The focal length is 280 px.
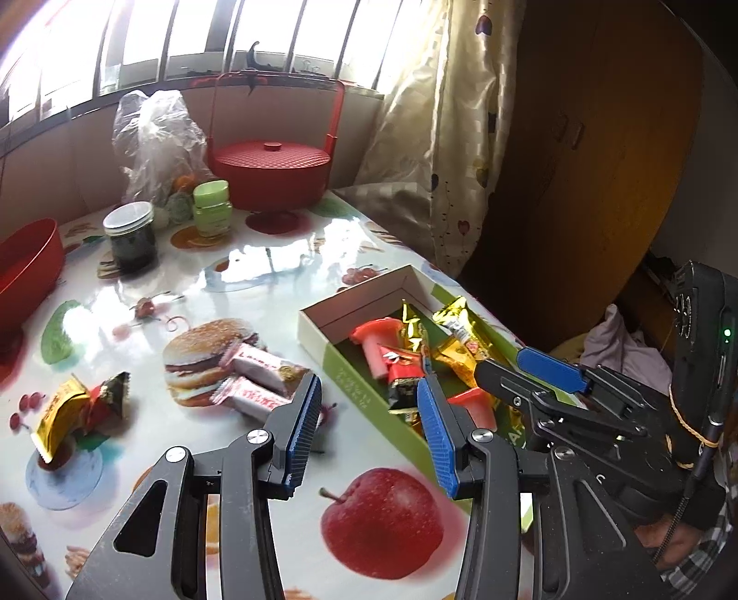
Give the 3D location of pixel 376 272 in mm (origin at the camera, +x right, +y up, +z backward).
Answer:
(12, 47, -350)

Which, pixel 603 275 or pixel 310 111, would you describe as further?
pixel 603 275

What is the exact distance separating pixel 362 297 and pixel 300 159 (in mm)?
288

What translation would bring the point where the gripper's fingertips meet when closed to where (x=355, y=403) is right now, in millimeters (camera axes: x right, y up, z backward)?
(-9, -37, -82)

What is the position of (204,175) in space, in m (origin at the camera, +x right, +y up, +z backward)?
(-0.247, 0.205, -0.346)

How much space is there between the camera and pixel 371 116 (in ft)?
2.166

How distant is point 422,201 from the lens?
0.660 meters

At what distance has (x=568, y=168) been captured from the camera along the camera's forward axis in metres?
0.635

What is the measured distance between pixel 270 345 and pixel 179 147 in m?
0.336

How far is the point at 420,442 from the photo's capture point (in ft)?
0.557

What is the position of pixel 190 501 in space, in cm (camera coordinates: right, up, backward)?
(-4.8, -5.2, -5.3)

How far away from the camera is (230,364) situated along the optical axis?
0.199 metres

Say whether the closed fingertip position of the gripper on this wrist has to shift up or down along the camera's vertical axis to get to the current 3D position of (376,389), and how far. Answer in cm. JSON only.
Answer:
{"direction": "down", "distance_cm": 3.1}

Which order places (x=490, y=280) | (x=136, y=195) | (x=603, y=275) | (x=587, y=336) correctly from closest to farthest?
(x=136, y=195) < (x=603, y=275) < (x=587, y=336) < (x=490, y=280)

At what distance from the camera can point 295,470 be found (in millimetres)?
72

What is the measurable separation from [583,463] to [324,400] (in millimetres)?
186

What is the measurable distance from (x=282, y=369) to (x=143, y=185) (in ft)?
1.116

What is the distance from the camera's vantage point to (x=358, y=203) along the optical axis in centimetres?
67.9

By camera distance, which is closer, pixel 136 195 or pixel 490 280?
pixel 136 195

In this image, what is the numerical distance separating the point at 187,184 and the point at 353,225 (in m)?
0.270

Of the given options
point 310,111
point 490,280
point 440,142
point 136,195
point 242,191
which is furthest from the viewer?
point 490,280

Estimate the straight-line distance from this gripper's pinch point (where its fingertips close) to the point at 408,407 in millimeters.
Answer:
65

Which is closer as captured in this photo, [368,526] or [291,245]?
[368,526]

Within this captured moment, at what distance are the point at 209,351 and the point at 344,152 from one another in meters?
0.658

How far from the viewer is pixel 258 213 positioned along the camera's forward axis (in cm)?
40.0

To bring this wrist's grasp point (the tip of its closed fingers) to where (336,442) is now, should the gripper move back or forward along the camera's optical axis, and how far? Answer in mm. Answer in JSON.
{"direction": "forward", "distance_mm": 60}

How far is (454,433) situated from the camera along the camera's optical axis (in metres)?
0.079
